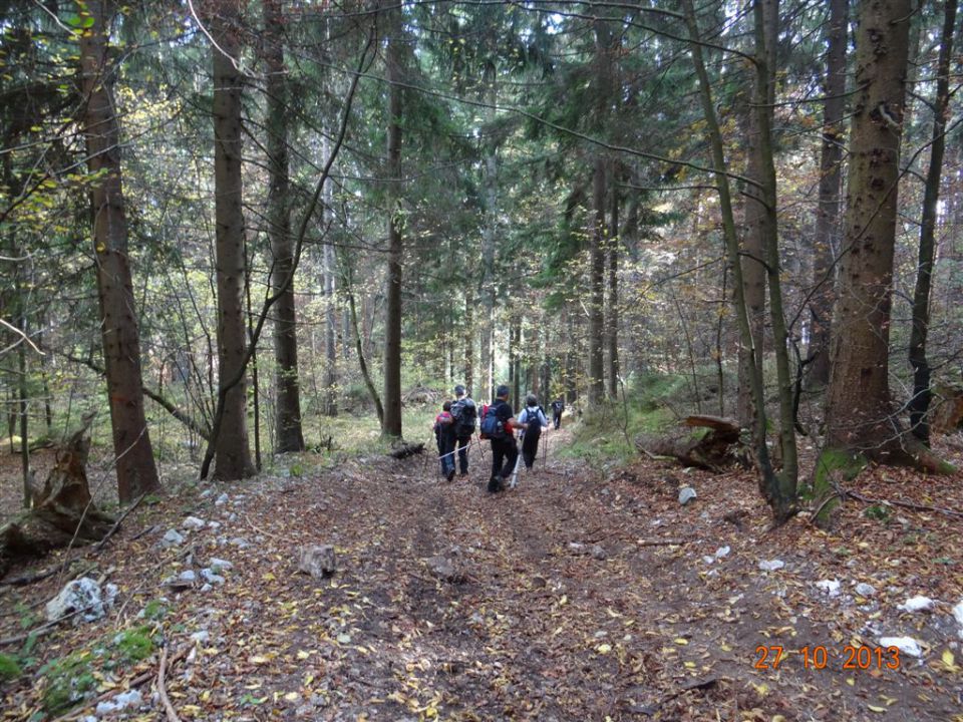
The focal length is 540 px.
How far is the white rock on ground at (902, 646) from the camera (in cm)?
324.8
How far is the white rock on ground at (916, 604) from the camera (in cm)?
348.6
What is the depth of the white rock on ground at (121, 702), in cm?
294.3
